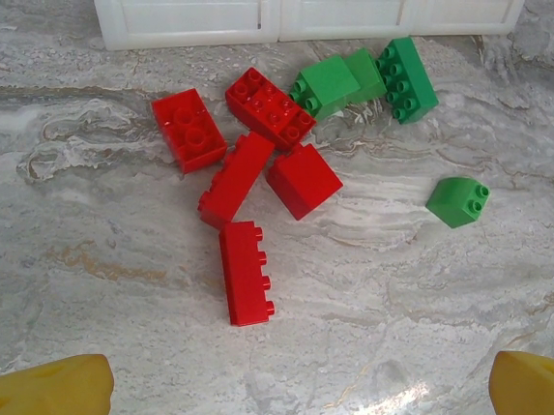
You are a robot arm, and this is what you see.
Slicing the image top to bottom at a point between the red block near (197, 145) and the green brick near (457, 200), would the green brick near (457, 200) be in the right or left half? right
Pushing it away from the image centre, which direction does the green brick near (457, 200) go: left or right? right
